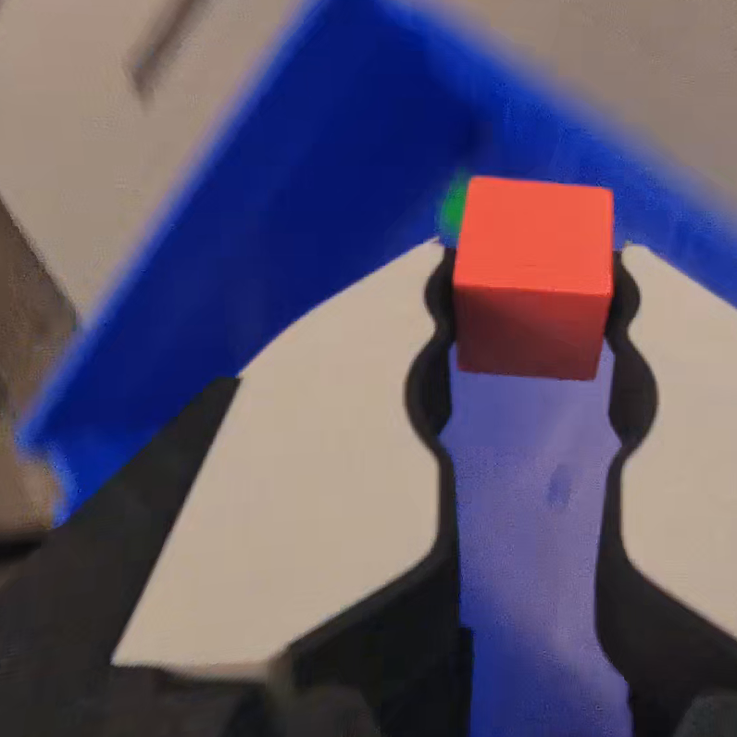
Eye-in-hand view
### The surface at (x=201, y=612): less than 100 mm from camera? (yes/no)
Yes

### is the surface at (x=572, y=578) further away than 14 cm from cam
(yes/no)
Yes

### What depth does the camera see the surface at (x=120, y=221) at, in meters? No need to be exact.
0.46 m, roughly.

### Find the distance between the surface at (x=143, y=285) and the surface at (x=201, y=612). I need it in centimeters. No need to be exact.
It comes to 23 cm.

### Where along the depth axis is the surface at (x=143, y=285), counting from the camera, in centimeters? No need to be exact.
That's 29 cm.

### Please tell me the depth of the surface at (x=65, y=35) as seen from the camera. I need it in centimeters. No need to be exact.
Roughly 51 cm.

